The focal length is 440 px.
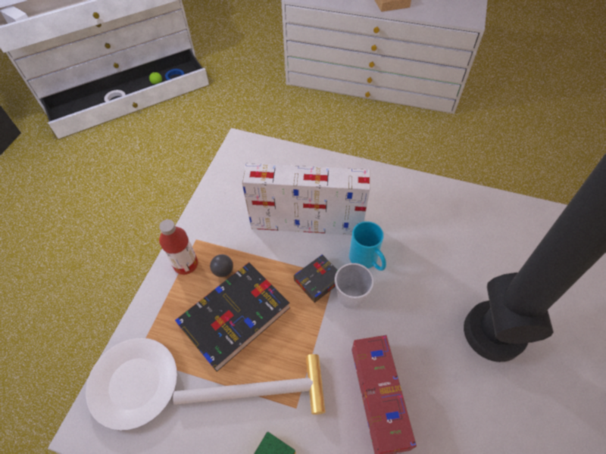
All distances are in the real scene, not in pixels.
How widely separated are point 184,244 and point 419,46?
5.204 ft

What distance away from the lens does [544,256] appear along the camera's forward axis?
2.121 feet

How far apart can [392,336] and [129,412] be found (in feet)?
1.80

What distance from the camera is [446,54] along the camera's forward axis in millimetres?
2012

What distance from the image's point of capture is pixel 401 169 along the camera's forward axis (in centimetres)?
119.2

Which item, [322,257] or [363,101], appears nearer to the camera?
[322,257]

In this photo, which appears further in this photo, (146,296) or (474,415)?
(146,296)

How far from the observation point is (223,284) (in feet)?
3.22

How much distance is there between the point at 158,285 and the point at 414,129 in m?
1.63

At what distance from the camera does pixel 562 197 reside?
1982 mm

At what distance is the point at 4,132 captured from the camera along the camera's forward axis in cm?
215.0

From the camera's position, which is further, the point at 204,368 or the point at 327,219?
the point at 327,219

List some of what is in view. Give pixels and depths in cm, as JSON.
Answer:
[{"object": "hammer", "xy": [263, 389], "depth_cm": 86.0}, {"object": "mug", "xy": [367, 238], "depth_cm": 103.8}, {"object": "box", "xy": [305, 197], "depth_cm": 96.7}, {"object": "cup", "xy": [353, 284], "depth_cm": 99.6}]

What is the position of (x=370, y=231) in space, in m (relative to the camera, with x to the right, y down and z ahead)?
(0.154, 0.011, 1.012)

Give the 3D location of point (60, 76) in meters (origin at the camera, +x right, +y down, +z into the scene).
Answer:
(-1.195, -0.744, 2.174)

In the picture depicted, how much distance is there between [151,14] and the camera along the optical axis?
85.60 inches

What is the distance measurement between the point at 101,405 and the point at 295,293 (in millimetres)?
448

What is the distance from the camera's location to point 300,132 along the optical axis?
7.290 ft
